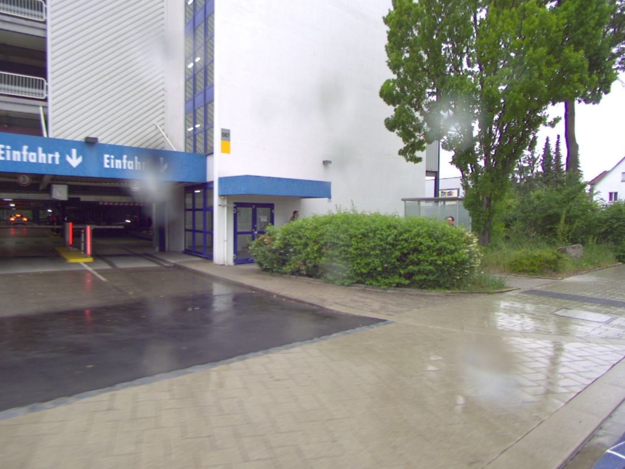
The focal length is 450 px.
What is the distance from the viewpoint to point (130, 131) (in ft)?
61.4

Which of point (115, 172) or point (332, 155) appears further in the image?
point (332, 155)

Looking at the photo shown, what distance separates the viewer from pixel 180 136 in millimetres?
18131

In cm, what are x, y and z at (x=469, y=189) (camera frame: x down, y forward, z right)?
(-156, 1681, 562)

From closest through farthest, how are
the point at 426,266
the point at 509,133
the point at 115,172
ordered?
the point at 426,266
the point at 115,172
the point at 509,133

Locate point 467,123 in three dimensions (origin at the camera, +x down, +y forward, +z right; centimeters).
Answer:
(-383, 1669, 552)

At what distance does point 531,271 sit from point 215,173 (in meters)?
10.3

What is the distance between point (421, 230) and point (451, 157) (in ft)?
26.8

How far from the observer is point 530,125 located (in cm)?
1580

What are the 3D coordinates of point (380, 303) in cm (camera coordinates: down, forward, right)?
(118, 812, 119)

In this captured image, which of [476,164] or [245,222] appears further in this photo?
[245,222]

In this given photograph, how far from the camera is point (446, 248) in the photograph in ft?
31.6

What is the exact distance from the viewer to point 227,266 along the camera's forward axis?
14.0 metres

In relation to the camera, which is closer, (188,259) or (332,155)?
(188,259)

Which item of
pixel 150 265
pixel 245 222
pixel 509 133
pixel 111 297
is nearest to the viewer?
pixel 111 297

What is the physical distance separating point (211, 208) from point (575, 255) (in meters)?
13.3

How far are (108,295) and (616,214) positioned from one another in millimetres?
20888

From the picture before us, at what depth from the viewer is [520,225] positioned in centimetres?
2140

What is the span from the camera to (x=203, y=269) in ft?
41.7

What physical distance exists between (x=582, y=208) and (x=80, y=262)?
69.3 ft

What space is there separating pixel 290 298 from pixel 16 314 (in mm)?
4775

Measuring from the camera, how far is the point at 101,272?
12.5 m

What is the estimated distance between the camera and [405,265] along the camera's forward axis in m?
9.80
